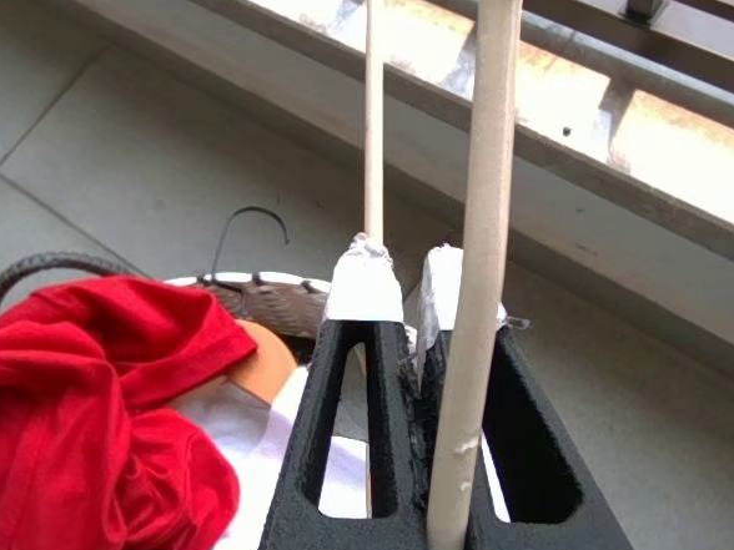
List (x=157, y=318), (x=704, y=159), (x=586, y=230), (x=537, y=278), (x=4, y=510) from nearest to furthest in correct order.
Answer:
(x=4, y=510)
(x=157, y=318)
(x=704, y=159)
(x=586, y=230)
(x=537, y=278)

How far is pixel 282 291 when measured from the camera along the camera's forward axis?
55.6 cm

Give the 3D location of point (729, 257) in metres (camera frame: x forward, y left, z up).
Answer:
(0.603, -0.265, 0.013)

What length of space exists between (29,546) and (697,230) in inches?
19.13

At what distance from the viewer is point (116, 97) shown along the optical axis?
111.1cm

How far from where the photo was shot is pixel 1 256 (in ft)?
3.43

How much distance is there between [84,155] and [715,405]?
82.5cm

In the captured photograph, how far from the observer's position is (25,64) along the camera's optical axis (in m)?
1.18

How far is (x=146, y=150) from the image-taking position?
106.4 cm

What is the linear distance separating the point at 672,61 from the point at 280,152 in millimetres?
535

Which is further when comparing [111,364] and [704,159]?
[704,159]

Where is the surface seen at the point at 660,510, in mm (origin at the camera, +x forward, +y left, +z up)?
(768, -278, -223)

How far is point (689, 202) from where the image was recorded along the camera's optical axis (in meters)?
0.58

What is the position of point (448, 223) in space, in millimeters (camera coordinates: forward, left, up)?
(925, -92, 57)

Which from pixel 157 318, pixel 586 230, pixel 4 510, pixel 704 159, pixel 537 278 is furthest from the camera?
pixel 537 278

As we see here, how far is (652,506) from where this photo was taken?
0.77 metres

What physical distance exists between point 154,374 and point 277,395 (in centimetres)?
7.9

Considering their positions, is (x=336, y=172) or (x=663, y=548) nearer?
(x=663, y=548)

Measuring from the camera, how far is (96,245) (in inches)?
40.22

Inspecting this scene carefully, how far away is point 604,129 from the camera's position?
0.62 metres

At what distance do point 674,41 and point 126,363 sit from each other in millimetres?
428

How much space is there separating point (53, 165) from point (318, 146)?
0.38 m

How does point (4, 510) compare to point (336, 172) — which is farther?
point (336, 172)
